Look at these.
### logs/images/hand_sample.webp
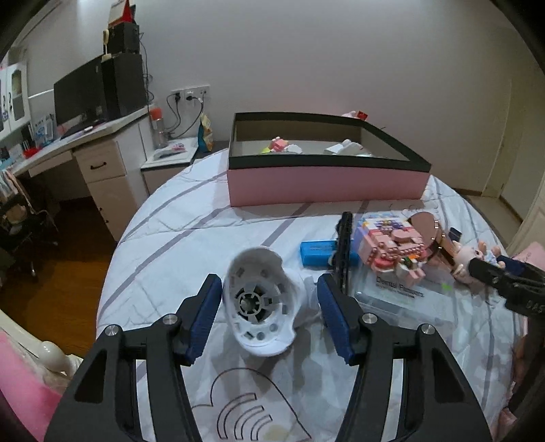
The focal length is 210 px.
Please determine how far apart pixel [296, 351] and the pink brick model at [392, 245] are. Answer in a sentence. As the crow flies, pixel [296, 351] to the pink brick model at [392, 245] is 9 cm.
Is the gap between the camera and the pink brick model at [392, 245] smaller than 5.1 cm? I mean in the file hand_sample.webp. No
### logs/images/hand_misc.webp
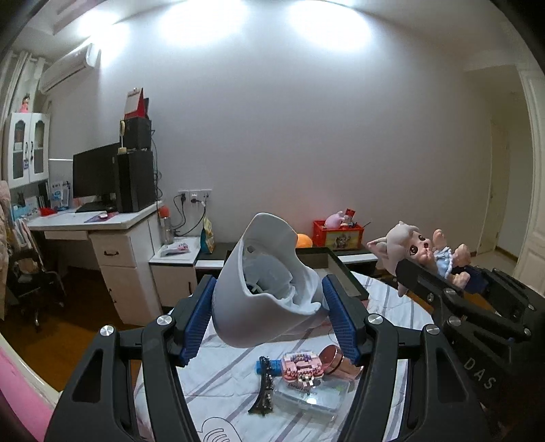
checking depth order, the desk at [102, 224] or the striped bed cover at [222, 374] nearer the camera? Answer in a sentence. Of the desk at [102, 224] and the striped bed cover at [222, 374], the camera is closer to the striped bed cover.
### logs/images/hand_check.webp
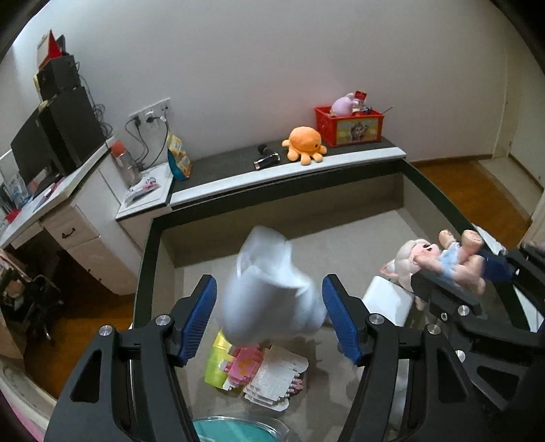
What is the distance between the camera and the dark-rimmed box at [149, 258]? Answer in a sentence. From the viewpoint of this photo, the dark-rimmed box at [149, 258] is 16 cm away.
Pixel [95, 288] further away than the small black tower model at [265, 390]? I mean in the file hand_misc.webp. Yes
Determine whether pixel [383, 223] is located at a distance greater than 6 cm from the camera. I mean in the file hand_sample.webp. Yes
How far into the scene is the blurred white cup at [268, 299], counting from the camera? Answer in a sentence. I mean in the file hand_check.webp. The picture puts the blurred white cup at [268, 299] at a depth of 8 cm.
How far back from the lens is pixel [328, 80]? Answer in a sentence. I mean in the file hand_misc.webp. The depth of pixel [328, 80] is 122 cm.
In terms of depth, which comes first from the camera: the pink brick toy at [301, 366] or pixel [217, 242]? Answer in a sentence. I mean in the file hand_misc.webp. In the depth comparison of the pink brick toy at [301, 366] and pixel [217, 242], the closer one is the pink brick toy at [301, 366].
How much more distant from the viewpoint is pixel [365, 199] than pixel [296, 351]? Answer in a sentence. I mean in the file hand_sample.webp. How much farther pixel [365, 199] is than pixel [296, 351] from the camera: 13 cm.
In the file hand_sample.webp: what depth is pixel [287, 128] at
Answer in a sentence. The picture puts pixel [287, 128] at a depth of 39 cm.
